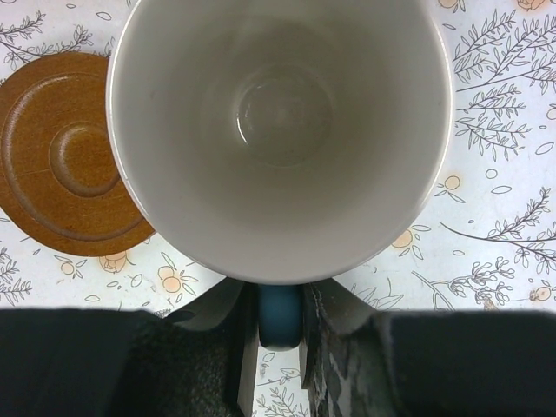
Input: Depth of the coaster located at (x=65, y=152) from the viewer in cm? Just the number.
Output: 18.6
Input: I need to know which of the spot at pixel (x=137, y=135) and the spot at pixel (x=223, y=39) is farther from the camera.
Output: spot at pixel (x=223, y=39)
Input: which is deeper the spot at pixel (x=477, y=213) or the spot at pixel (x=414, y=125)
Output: spot at pixel (x=477, y=213)
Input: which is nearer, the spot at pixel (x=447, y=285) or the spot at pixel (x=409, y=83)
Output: spot at pixel (x=409, y=83)
